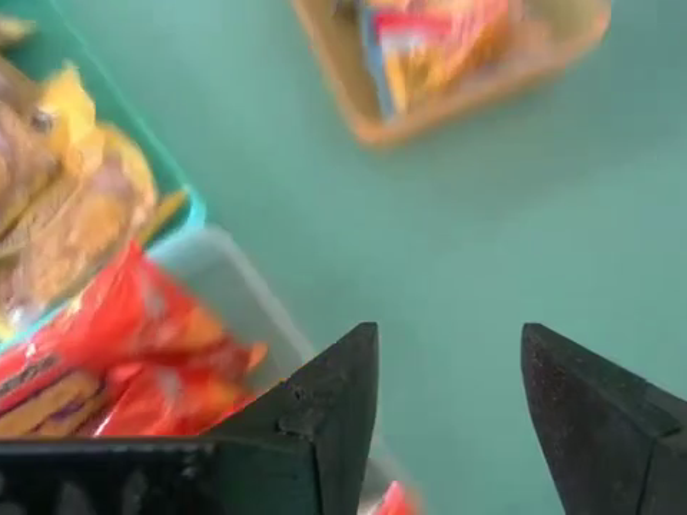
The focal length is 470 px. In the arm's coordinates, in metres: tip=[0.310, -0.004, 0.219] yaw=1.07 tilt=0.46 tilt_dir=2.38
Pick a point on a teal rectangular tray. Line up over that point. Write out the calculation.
Teal rectangular tray: pixel (163, 160)
Going straight down, the gripper lands at: (384, 320)
Gap right in the picture ≈ -0.147 m
Gap up in the picture ≈ 0.106 m
Picture right, in the arm's axes = (cos(yaw), sin(yaw)) = (cos(1.07), sin(1.07)) = (0.480, 0.877)
Picture up, in the arm's axes = (-sin(yaw), cos(yaw)) = (-0.877, 0.480)
Move = gap right × picture right + gap up × picture up = -0.147 × (0.480, 0.877) + 0.106 × (-0.877, 0.480) = (-0.164, -0.078) m
New position = tip + move = (0.310, -0.004) + (-0.164, -0.078) = (0.146, -0.082) m
Distance to move = √((-0.164)² + (-0.078)²) = 0.182 m
Lined up before moving (within 0.02 m)? 0.182 ≥ 0.02, so no
